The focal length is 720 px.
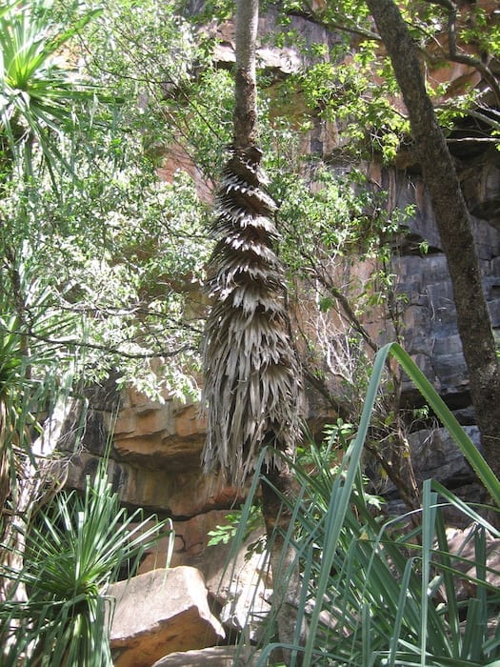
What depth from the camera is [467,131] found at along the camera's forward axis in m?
13.4

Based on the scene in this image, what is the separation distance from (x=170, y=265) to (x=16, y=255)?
1534 millimetres

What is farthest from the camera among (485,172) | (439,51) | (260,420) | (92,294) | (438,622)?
(485,172)

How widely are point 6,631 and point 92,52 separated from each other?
18.3ft

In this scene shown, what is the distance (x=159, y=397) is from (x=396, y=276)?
10.5ft

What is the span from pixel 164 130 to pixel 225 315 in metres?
3.56

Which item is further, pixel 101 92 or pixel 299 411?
pixel 101 92

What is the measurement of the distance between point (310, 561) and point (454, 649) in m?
0.54

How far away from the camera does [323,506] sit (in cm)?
249

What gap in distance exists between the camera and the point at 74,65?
7520 millimetres

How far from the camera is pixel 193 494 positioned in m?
11.8

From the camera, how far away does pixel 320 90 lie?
766 centimetres

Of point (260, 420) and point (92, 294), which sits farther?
point (92, 294)

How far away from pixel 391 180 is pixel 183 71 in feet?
15.9

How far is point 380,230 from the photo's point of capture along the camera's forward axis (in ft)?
26.6

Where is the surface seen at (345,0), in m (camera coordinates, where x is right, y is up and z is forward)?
(0.95, 3.33, 7.22)

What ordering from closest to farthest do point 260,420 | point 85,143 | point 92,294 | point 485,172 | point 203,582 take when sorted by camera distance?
point 260,420 < point 85,143 < point 92,294 < point 203,582 < point 485,172

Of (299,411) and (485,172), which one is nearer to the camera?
(299,411)

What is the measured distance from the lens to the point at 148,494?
11938mm

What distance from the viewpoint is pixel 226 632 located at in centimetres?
904

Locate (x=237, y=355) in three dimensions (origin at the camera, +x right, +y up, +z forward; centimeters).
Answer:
(-7, -13, 426)

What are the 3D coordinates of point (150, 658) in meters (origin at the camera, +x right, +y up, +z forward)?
(-1.18, -3.89, 8.62)

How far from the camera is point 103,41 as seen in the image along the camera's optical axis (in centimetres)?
683
